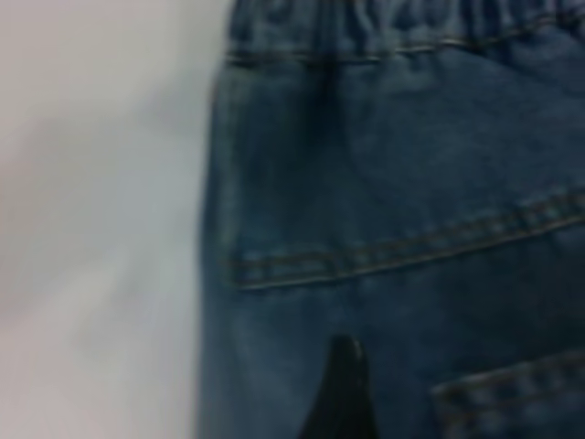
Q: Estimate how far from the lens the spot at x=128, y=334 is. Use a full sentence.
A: The spot at x=128, y=334 has a depth from the camera of 25.3 centimetres.
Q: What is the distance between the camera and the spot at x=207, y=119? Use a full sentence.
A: From the look of it, the spot at x=207, y=119 is 25.8 centimetres from the camera.
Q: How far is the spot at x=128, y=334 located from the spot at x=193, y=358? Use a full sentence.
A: The distance separating the spot at x=128, y=334 and the spot at x=193, y=358 is roughly 3.4 centimetres.
